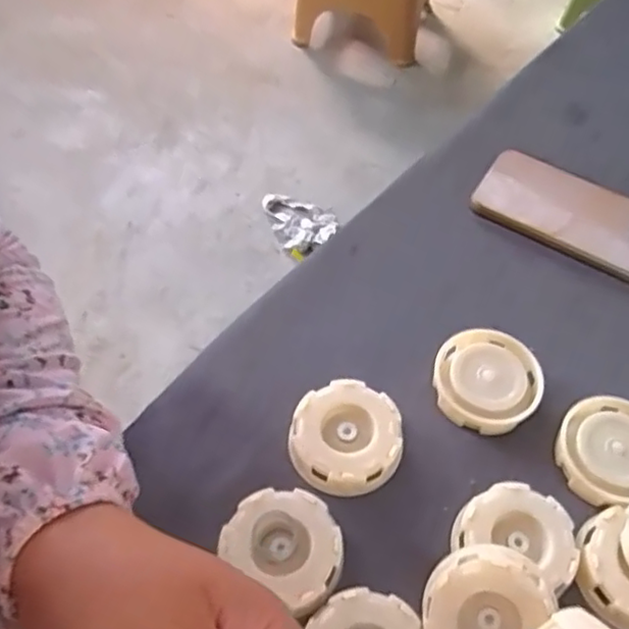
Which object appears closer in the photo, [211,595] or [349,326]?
[211,595]

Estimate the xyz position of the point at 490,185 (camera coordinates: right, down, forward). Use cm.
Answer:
(14.2, -10.3, 51.4)

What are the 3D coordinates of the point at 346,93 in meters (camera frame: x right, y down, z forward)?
(0.088, -0.579, 1.741)

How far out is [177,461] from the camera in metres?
0.38

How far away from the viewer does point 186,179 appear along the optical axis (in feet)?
5.00

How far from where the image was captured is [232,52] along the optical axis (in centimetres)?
181.3

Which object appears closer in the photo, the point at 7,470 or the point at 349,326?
the point at 7,470

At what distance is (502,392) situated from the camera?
1.282ft

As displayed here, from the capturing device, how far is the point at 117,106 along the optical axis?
169.4 cm

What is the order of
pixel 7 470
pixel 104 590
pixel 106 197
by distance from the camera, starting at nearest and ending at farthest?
pixel 104 590 → pixel 7 470 → pixel 106 197

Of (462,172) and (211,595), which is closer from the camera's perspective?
(211,595)

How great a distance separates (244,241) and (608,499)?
1149 millimetres

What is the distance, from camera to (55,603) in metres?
0.23

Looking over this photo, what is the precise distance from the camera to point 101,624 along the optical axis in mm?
218

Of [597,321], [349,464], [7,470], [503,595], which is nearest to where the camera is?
[7,470]

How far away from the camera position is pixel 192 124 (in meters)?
1.64

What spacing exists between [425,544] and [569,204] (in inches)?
11.75

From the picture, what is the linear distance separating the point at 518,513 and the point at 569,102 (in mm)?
402

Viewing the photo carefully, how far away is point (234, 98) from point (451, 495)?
1.49m

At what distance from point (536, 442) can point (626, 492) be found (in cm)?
5.9

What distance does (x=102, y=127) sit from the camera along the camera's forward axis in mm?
1622

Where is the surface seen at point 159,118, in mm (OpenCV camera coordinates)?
(-376, -479, 1669)

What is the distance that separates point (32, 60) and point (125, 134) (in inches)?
17.21
